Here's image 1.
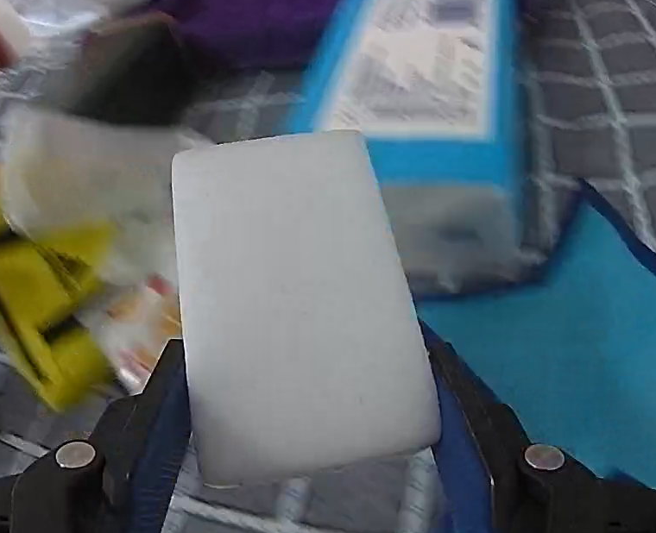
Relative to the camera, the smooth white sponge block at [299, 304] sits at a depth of four inches.
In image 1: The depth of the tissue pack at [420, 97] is eight inches.
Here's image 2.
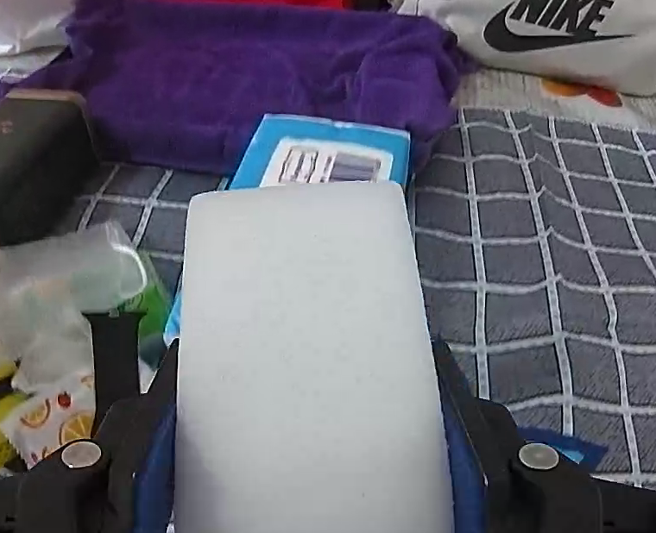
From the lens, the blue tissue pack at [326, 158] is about eleven inches away.
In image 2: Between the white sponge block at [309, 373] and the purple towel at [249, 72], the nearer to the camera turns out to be the white sponge block.
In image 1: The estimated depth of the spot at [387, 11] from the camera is nine inches.
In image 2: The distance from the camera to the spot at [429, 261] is twelve inches.
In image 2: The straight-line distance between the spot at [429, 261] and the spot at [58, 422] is nine inches.
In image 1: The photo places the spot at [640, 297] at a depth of seven inches.
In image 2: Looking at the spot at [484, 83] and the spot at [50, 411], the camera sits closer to the spot at [50, 411].
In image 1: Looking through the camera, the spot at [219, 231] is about four inches away.
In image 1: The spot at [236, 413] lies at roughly four inches from the camera.
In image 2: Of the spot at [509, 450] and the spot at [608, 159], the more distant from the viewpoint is the spot at [608, 159].
